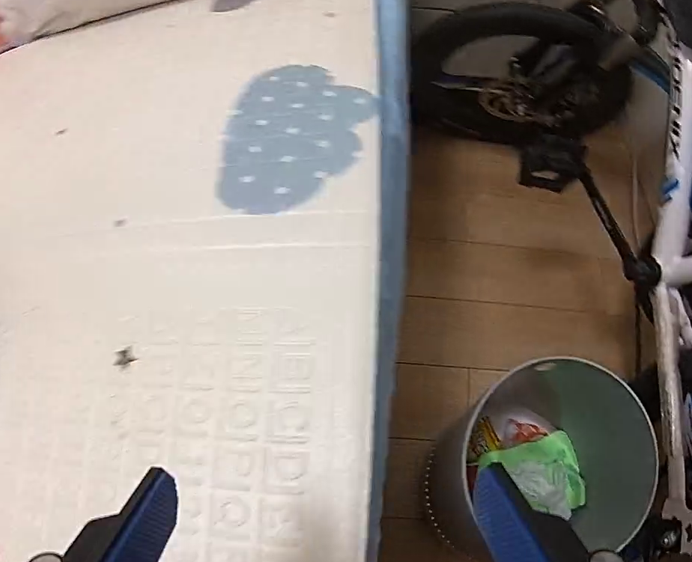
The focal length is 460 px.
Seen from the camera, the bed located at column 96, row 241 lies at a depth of 272 millimeters.
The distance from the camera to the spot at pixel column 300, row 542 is 178 millimeters.
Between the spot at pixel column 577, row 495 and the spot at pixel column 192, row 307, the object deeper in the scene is the spot at pixel column 577, row 495.
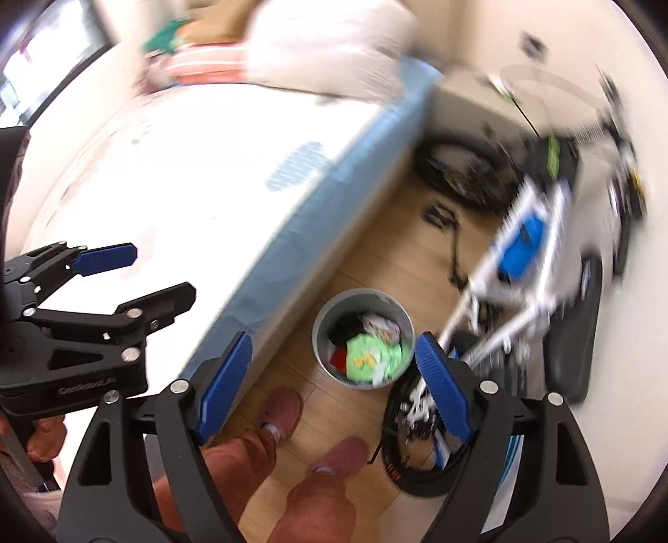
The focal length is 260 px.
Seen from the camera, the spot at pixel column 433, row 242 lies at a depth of 908 millimeters.
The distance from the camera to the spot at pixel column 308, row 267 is 565 millimeters.
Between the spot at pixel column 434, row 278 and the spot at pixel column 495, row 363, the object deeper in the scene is the spot at pixel column 434, row 278.
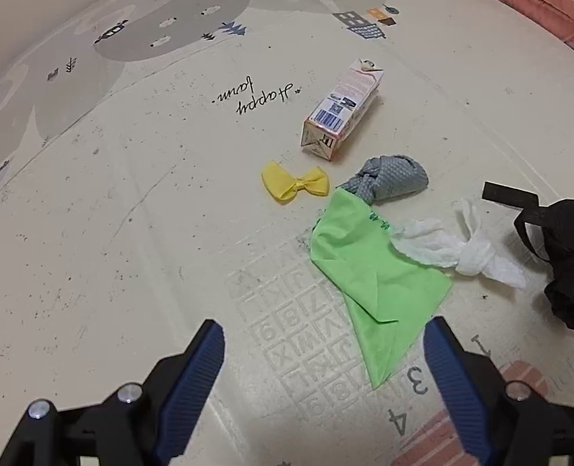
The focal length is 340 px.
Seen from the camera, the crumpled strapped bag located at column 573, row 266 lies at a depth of 214 millimeters.
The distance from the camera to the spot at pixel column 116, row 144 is 413 millimeters.
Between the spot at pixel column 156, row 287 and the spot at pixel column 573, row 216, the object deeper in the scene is the spot at pixel column 156, row 287.
